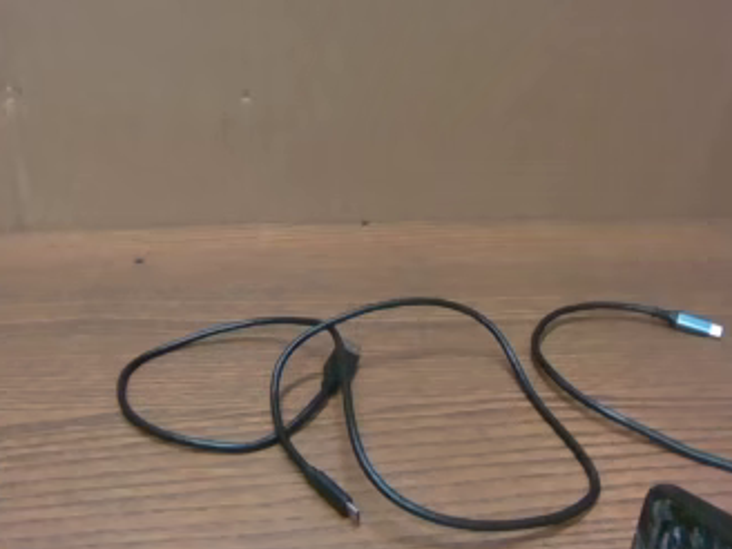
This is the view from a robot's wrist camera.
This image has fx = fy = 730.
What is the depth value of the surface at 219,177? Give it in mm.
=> Looks like 606 millimetres.
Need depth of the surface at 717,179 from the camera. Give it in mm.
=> Approximately 677 millimetres.
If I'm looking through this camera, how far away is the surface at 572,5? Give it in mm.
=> That's 588 millimetres.
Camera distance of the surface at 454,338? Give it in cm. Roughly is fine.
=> 48 centimetres or so.
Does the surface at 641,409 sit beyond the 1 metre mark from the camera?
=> no
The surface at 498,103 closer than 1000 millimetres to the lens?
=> yes
